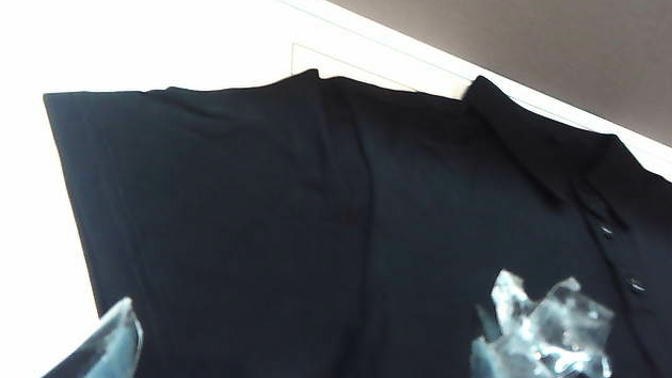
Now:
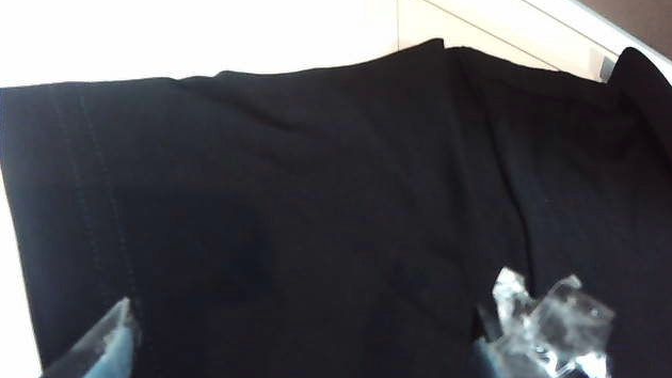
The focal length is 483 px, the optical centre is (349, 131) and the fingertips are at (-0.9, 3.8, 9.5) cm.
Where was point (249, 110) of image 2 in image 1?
[186, 107]
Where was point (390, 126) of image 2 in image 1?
[279, 119]
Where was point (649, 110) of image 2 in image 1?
[491, 114]
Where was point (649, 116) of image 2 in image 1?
[491, 119]
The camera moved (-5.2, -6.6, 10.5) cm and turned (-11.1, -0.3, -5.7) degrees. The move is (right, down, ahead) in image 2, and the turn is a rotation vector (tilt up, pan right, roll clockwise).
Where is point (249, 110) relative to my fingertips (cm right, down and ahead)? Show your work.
In image 1: (186, 107)
Lens distortion: small
Without the rotation = (186, 107) rotated by (11.1, 0.3, 5.7) degrees = (192, -5)
Parallax in y = -5 - 110 = -115 px
Pixels from centre = -5 - 131 = -136 px
Depth = (focal length * move down - pixels from centre * move ahead) / parallax = (483 * (-6.6) - (-136) * 10.5) / (-115) = (-3187.8 - (-1428)) / (-115) = -1759.8 / (-115) = 15.3 cm
Right of the camera = (x - centre x) * depth / focal length = (249 - 349) * 15.3 / 483 = -3.2 cm
Down from the camera = (y - centre y) * depth / focal length = (110 - 131) * 15.3 / 483 = -0.7 cm
Offset = (right, down, depth) - fingertips = (-3.2, -0.7, 15.3) - (-0.9, 3.8, 9.5) = (-2.3, -4.5, 5.8) cm
Would closing now pinch that exact spot? no
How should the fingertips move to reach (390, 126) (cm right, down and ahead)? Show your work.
In image 1: (279, 119)
Lens distortion: small
Without the rotation = (279, 119) rotated by (11.1, 0.3, 5.7) degrees = (286, 17)
Parallax in y = 17 - 126 = -109 px
Pixels from centre = 17 - 131 = -114 px
Depth = (focal length * move down - pixels from centre * move ahead) / parallax = (483 * (-6.6) - (-114) * 10.5) / (-109) = (-3187.8 - (-1197)) / (-109) = -1990.8 / (-109) = 18.3 cm
Right of the camera = (x - centre x) * depth / focal length = (390 - 349) * 18.3 / 483 = 1.6 cm
Down from the camera = (y - centre y) * depth / focal length = (126 - 131) * 18.3 / 483 = -0.2 cm
Offset = (right, down, depth) - fingertips = (1.6, -0.2, 18.3) - (-0.9, 3.8, 9.5) = (2.5, -4.0, 8.8) cm
Would closing now pinch that exact spot? no
